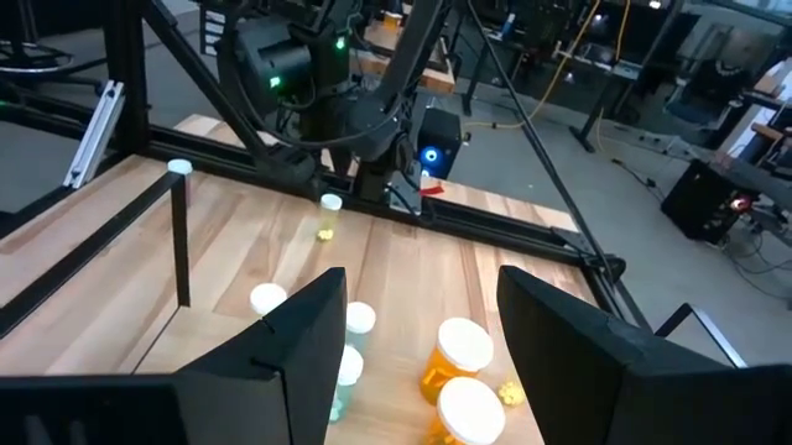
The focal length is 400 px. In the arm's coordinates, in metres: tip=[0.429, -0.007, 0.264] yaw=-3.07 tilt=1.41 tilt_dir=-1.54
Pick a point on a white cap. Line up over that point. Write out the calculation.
White cap: at (465, 346)
Where the gripper would land: below the picture
Gap right in the picture ≈ 0.088 m
Gap up in the picture ≈ 0.132 m
Picture right, in the arm's axes = (cos(yaw), sin(yaw)) = (cos(-3.07), sin(-3.07)) = (-0.997, -0.072)
Picture up, in the arm's axes = (-sin(yaw), cos(yaw)) = (0.072, -0.997)
Move = gap right × picture right + gap up × picture up = 0.088 × (-0.997, -0.072) + 0.132 × (0.072, -0.997) = (-0.078, -0.138) m
New position = tip + move = (0.429, -0.007) + (-0.078, -0.138) = (0.351, -0.145) m
Distance to move = √((-0.078)² + (-0.138)²) = 0.159 m
Lined up before the move (within 0.02 m)? 0.159 ≥ 0.02, so no
